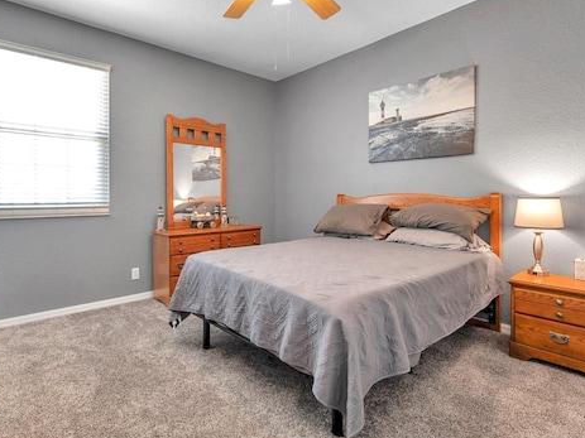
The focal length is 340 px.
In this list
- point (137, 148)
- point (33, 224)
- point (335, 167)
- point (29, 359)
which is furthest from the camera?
point (335, 167)

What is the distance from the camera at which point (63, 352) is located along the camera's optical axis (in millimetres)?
2307

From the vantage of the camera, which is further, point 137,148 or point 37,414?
point 137,148

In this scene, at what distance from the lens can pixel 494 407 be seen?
1888 millimetres

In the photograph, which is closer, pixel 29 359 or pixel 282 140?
pixel 29 359

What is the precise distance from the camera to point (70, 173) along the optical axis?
118 inches

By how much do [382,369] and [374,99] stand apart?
292 centimetres

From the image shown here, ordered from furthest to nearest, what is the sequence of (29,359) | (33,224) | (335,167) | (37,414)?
(335,167), (33,224), (29,359), (37,414)

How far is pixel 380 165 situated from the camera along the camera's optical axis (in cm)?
372

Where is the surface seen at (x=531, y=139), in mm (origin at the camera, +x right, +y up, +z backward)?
(1857, 634, -2762)

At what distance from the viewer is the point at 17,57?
263 centimetres

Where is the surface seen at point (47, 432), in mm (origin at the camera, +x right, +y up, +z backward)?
(-1163, -1005, -1563)

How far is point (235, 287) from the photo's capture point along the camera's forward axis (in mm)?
2042

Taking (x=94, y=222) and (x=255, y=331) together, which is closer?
(x=255, y=331)

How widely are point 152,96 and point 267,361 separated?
9.64 feet

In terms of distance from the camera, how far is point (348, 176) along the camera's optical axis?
4053 millimetres

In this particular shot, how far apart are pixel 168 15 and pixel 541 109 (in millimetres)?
3202

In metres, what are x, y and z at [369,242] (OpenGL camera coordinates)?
(0.69, -0.21, -3.16)

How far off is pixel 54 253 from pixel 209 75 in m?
2.62

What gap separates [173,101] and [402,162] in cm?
261

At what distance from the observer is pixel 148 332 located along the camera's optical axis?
2.69 meters

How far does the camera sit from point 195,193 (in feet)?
12.9

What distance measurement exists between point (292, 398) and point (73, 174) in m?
2.74
